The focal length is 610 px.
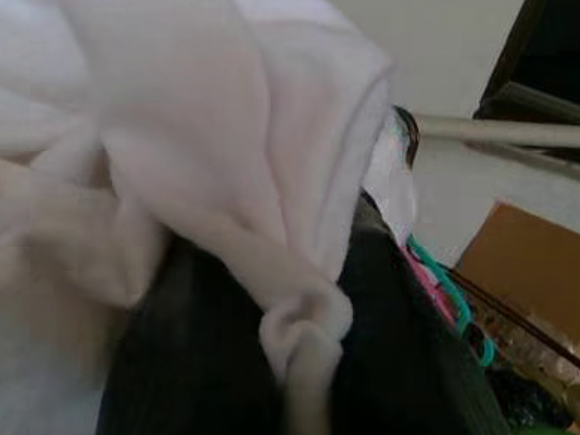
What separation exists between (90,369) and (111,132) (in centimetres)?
2.8

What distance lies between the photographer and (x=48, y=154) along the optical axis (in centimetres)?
8.6

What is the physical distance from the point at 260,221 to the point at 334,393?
18 mm

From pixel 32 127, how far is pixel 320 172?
49 millimetres

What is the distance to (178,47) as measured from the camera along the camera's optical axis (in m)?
0.070

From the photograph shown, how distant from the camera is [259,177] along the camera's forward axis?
0.065 m

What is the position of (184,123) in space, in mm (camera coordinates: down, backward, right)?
(-11, -67, -12)

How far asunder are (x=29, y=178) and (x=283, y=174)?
0.139ft

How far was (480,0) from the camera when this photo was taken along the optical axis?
33.67 inches

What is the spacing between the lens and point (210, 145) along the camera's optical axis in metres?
0.066

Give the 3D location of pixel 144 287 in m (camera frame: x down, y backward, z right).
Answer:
(0.008, -0.066, -0.016)

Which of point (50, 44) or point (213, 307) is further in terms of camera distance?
point (50, 44)

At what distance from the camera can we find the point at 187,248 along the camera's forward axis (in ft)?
0.210

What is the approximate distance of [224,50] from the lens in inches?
2.69

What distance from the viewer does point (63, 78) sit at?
0.278 feet

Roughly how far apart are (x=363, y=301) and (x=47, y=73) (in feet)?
0.190

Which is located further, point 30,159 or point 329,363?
point 30,159

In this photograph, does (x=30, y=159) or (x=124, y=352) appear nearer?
(x=124, y=352)

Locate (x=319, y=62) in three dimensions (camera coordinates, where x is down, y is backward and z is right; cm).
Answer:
(-1.8, -6.9, 0.3)

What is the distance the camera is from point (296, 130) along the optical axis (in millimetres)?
67

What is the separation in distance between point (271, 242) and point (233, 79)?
0.76 inches
